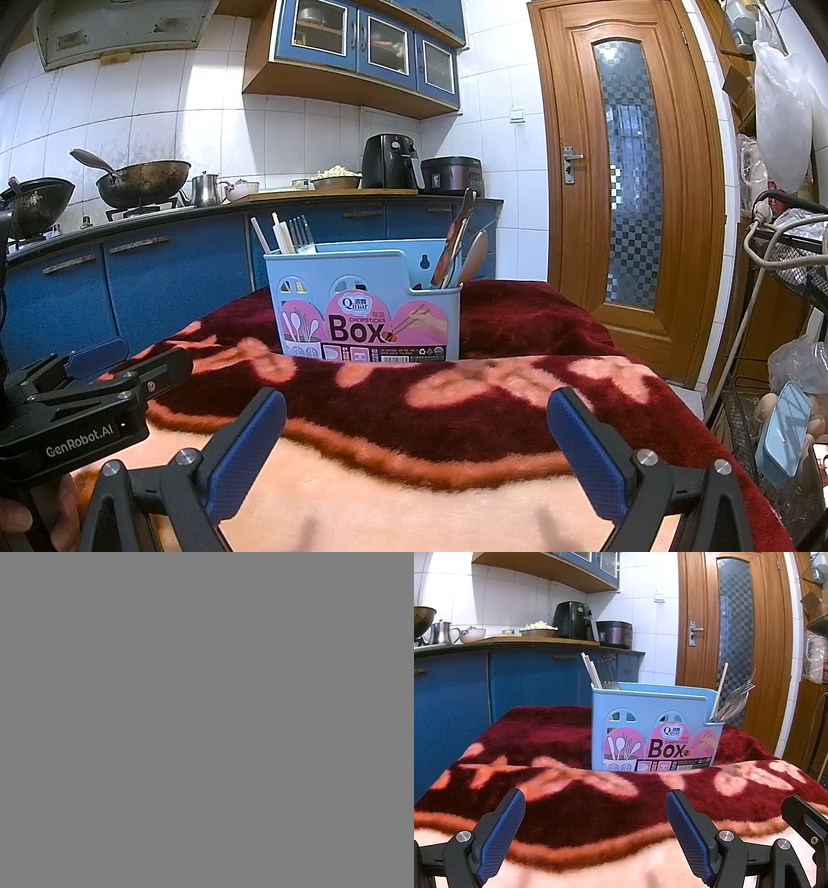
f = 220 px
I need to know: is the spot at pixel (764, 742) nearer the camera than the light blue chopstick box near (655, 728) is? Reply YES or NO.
NO
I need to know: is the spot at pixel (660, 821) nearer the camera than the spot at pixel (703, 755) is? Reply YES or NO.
YES
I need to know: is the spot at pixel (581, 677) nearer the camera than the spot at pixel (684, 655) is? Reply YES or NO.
YES
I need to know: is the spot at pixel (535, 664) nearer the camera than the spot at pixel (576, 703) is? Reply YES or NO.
YES
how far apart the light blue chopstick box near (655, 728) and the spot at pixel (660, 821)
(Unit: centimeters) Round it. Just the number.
12
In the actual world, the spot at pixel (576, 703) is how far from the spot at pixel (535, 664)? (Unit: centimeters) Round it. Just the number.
32
